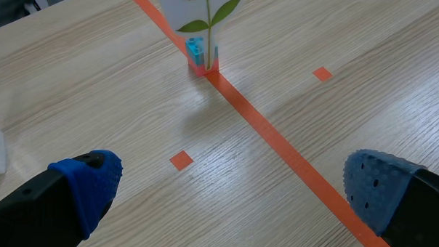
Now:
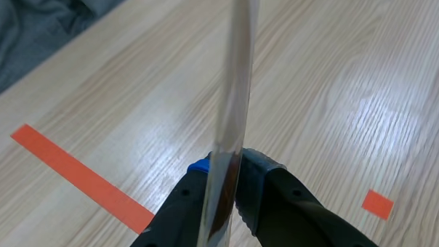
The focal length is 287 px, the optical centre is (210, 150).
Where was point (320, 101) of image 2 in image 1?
[319, 15]
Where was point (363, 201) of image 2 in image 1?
[314, 69]
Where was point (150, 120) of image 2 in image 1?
hidden
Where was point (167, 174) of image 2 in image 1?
hidden
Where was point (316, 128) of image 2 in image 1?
[307, 28]
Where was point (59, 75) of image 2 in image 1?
out of view
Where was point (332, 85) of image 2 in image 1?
[333, 8]
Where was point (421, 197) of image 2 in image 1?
[350, 76]
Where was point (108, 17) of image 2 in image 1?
out of view
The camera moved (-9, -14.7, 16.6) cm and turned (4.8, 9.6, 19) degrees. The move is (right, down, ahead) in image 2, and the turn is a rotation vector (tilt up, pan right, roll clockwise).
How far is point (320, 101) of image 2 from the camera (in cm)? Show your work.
In image 1: (319, 15)
Lens distortion: small
With the camera's turn undone = (319, 15) rotated by (-4.8, -9.6, -19) degrees = (223, 29)
Parallax in x = 223 - 320 = -97 px
Pixels from centre = 223 - 210 = 13 px
Depth = (focal length * move right - pixels from centre * move ahead) / parallax = (287 * (-9) - 13 * 16.6) / (-97) = (-2583 - 215.8) / (-97) = -2798.8 / (-97) = 28.9 cm
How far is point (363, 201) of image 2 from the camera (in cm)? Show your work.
In image 1: (314, 69)
Lens distortion: small
With the camera's turn undone = (314, 69) rotated by (-4.8, -9.6, -19) degrees = (236, 77)
Parallax in x = 236 - 363 = -127 px
Pixels from centre = 236 - 210 = 26 px
Depth = (focal length * move right - pixels from centre * move ahead) / parallax = (287 * (-9) - 26 * 16.6) / (-127) = (-2583 - 431.6) / (-127) = -3014.6 / (-127) = 23.7 cm
